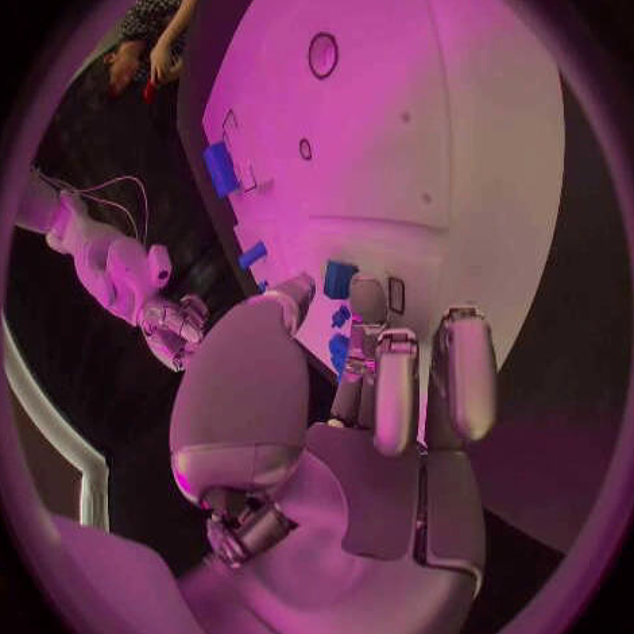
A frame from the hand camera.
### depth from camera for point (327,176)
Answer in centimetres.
11.0 centimetres

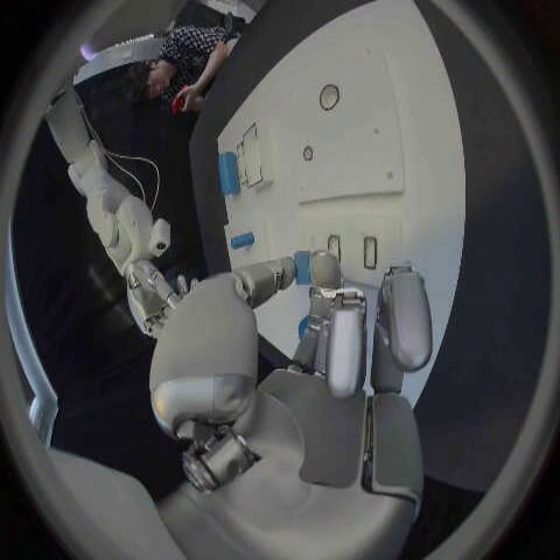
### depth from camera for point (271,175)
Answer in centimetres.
19.5 centimetres

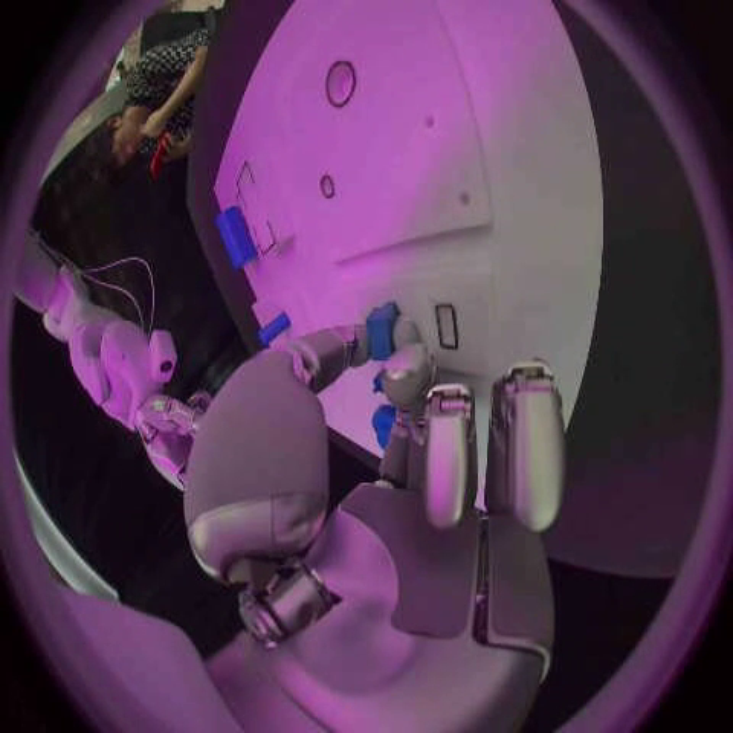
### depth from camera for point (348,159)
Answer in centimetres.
9.6 centimetres

